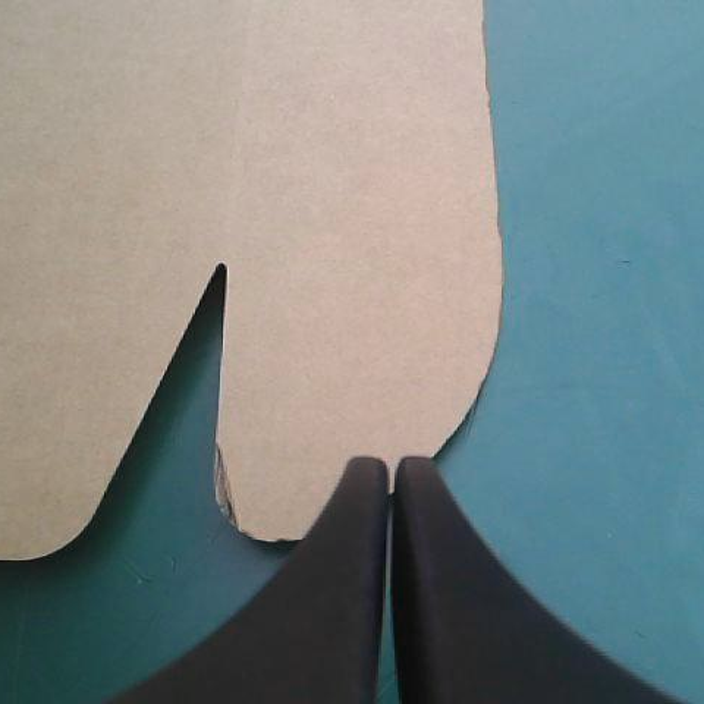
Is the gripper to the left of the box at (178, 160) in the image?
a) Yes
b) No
b

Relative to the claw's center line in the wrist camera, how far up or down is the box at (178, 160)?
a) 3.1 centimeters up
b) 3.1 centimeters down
a

